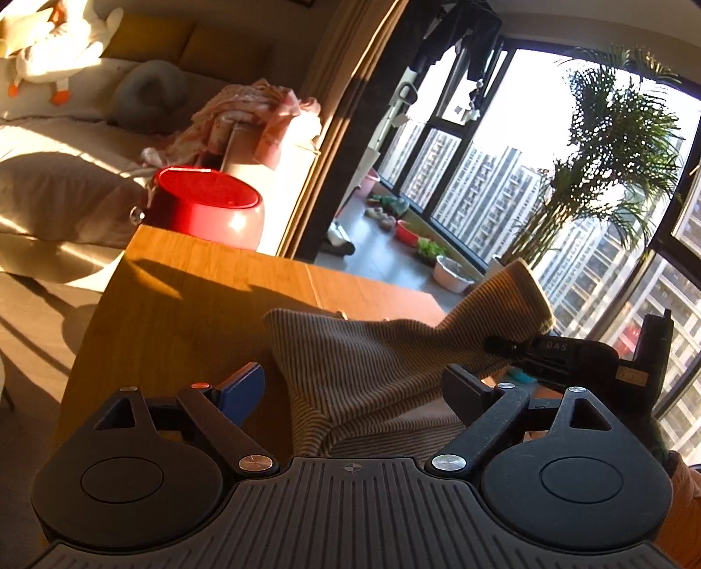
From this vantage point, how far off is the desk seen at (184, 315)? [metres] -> 0.32 metres.
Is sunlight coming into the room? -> Yes, it is.
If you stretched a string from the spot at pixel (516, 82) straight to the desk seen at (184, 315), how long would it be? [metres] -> 3.20 metres.
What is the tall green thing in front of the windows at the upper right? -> It is a leafy plant that looks like a palm.
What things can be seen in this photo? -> A wooden table with striped cloth on it, a robot gripper in front and another at the right, a red container, a sofa or bed with cushions and a plush toy, a curtain, potted plants, and tall buildings outside the windows.
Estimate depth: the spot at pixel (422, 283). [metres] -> 2.26 metres.
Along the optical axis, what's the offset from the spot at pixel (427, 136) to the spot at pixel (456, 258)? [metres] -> -0.65 metres.
